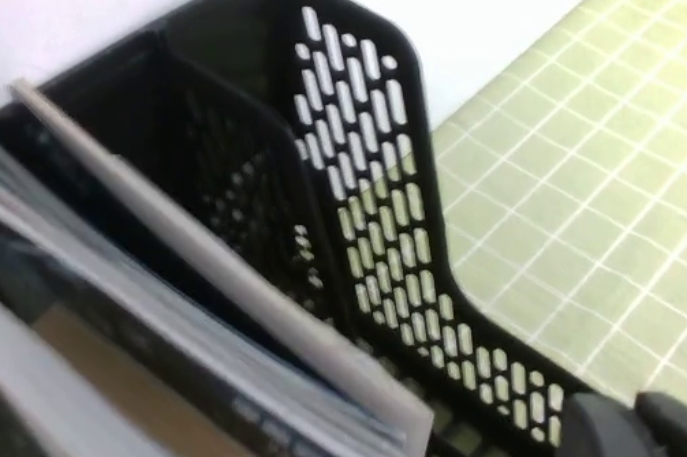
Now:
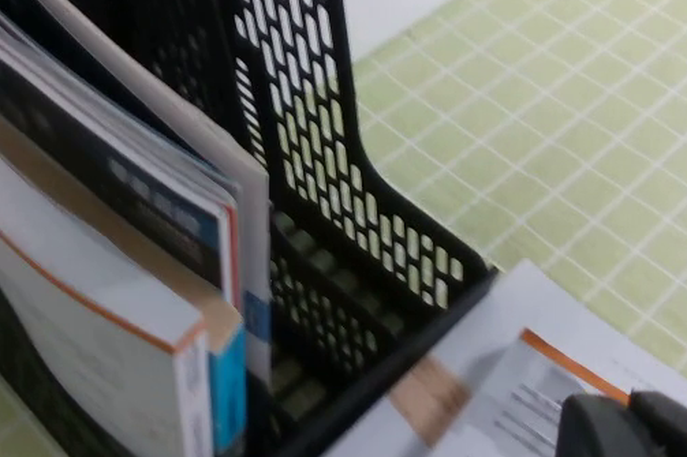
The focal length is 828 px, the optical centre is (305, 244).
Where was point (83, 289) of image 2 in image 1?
out of view
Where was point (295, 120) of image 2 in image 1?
[370, 245]
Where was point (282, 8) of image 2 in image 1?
[353, 134]
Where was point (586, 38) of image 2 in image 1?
[645, 111]
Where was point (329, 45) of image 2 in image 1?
[412, 172]
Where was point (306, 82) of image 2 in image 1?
[383, 209]
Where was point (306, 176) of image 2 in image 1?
[383, 301]
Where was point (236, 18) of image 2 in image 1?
[298, 144]
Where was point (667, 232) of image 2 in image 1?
out of view
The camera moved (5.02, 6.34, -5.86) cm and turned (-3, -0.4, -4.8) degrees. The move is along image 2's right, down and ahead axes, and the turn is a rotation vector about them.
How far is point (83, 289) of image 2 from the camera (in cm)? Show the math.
Same point in image 1: out of view, so can't triangulate
Depth by eye ~ 29.3 cm
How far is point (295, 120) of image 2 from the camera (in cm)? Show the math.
Same point in image 1: (370, 245)
Lens distortion: small
With the camera's turn undone = (370, 245) rotated by (3, 0.4, 4.8) degrees = (377, 207)
Disparity in y = 207 - 120 = 87 px
Pixels from centre = 207 - 244 = -37 px
Depth = (focal length * move down - pixels from centre * move ahead) / disparity = (828 * 6.34 - (-37) * (-5.86)) / 87 = (5249.52 - 216.82) / 87 = 5032.7 / 87 = 57.8 cm
